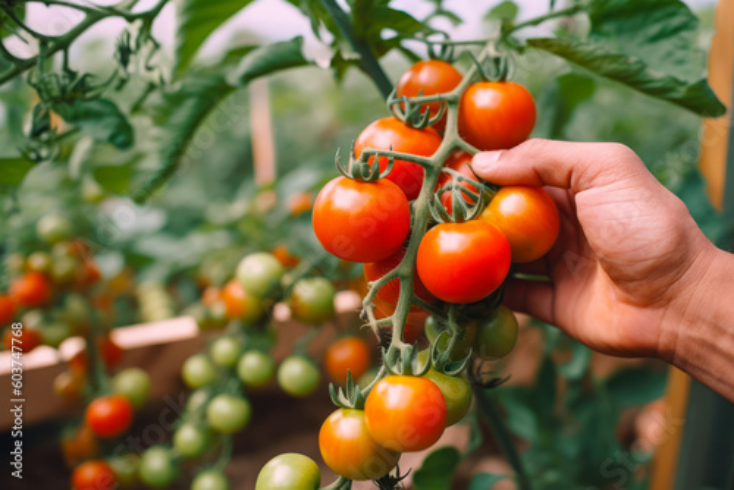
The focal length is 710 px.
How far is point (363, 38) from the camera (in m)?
0.375
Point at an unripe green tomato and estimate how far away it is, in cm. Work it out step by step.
Position in the image: (496, 335)
Edge pixels: (485, 358), (510, 310)
Size in pixels = sqrt((510 - 485)**2 + (358 - 310)**2) = 54 px
Actual size ~ 2.5 cm
Distance from the camera = focal length * actual size / size in pixels = 710 * 2.5 / 54 = 32.9 cm
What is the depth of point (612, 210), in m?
0.336
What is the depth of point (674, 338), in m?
0.363
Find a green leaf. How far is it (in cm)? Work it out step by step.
Position in the image: (634, 74)
Edge pixels: (527, 40), (725, 109)
Size in pixels = sqrt((725 - 527)**2 + (109 - 40)**2) = 210 px
Actual size ~ 10.4 cm
Distance from the camera = focal length * actual size / size in pixels = 710 * 10.4 / 210 = 35.2 cm
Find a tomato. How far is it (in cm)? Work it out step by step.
Position in the image: (361, 219)
Edge pixels: (313, 214), (410, 223)
Size in pixels = sqrt((410 - 313)**2 + (223 - 214)**2) = 97 px
Actual size ~ 3.9 cm
Distance from the camera = focal length * actual size / size in pixels = 710 * 3.9 / 97 = 28.5 cm
